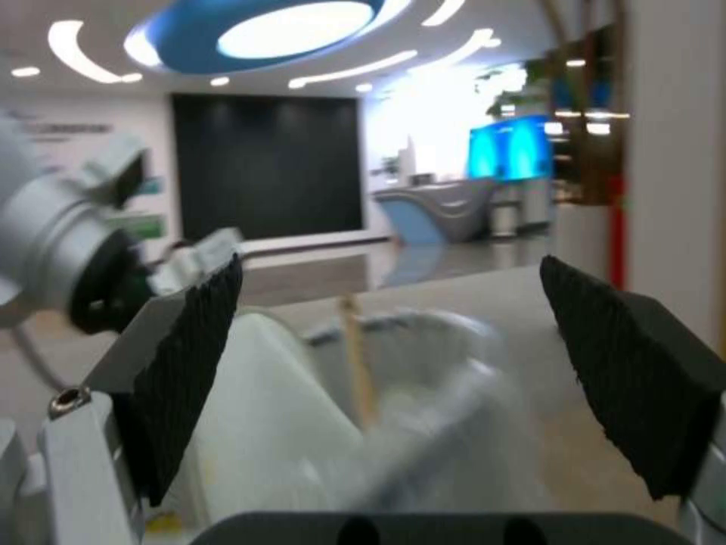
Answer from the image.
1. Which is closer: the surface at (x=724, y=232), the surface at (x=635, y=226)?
the surface at (x=724, y=232)
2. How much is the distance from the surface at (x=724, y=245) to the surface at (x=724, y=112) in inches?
~10.1 in
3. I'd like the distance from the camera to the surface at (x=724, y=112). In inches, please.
~36.3 in
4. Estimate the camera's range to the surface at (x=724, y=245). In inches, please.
~37.6 in
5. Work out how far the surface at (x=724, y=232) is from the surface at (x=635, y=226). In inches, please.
~8.8 in
